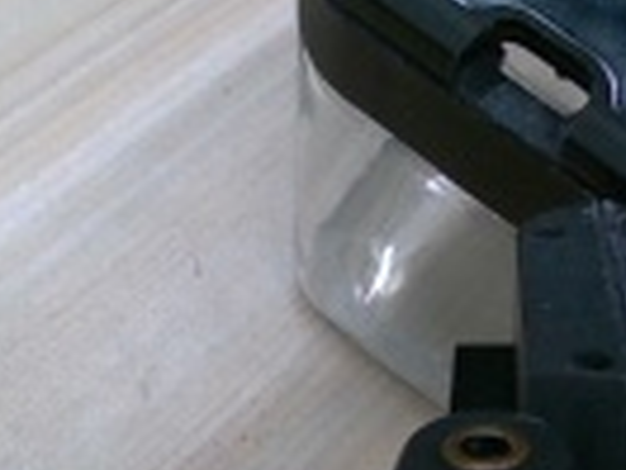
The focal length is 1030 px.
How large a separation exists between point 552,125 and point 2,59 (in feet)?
0.440

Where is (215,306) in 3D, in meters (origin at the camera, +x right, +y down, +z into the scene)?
(-0.016, 0.013, 0.186)

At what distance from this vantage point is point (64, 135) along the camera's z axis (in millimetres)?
203

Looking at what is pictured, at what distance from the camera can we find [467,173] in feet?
0.383

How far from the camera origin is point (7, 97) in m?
0.206

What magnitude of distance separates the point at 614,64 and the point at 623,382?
43mm

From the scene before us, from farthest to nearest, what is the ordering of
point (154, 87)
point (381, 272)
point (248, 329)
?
point (154, 87) > point (248, 329) > point (381, 272)

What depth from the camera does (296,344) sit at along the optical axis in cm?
18.3

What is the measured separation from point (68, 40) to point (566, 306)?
152 millimetres

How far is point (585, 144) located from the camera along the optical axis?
0.323 ft

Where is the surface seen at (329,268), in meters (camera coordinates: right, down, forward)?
(0.003, 0.005, 0.163)

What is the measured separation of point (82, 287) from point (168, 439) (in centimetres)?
3.1

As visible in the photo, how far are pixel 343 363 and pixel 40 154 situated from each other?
0.067 m

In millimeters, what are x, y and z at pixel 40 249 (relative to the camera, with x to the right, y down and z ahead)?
(-45, 3, 191)

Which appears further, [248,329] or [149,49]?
[149,49]

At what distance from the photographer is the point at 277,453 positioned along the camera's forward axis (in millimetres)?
174

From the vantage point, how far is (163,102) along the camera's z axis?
20.7 cm

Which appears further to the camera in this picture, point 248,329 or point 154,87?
point 154,87

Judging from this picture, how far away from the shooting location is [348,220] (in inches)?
5.73

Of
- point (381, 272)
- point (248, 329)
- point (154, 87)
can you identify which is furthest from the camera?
point (154, 87)

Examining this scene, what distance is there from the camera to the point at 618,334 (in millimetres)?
78
